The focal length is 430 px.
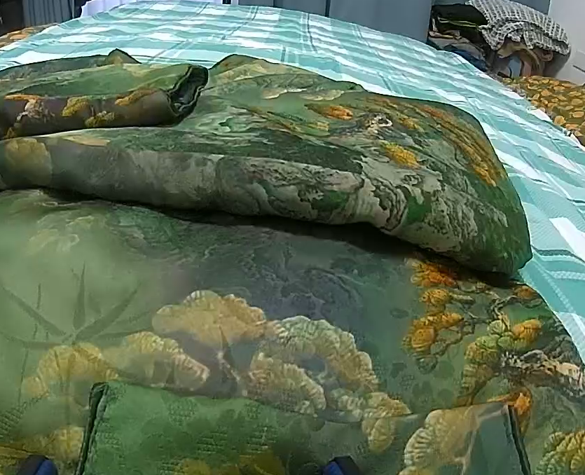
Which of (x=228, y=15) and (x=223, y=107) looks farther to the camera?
(x=228, y=15)

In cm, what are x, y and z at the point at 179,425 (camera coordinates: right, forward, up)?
(-2.5, 8.7, -4.2)

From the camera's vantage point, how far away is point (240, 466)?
0.283 feet

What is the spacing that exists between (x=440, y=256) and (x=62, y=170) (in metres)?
0.170

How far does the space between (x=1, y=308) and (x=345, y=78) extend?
61.0 centimetres

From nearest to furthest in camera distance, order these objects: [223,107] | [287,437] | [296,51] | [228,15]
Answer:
[287,437]
[223,107]
[296,51]
[228,15]

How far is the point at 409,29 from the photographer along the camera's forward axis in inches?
80.43

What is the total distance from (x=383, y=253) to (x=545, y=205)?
0.305m

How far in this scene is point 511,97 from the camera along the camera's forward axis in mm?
1002

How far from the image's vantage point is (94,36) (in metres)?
0.756

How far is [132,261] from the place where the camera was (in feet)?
0.433

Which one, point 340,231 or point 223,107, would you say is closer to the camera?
point 340,231

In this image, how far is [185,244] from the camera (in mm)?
146

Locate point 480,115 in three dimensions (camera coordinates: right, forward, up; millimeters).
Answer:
(330, 679, 224)

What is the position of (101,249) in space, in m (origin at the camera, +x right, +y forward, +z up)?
(-0.062, 0.133, -0.002)

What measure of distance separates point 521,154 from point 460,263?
1.476 ft

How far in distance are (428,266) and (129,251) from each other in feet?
0.385

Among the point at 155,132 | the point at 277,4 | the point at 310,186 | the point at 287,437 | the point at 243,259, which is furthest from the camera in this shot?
the point at 277,4

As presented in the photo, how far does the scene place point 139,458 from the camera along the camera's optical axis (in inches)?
3.13

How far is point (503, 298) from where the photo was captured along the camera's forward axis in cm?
17.2

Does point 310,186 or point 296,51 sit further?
point 296,51

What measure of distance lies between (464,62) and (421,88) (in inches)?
32.05

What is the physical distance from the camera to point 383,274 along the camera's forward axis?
0.160 m
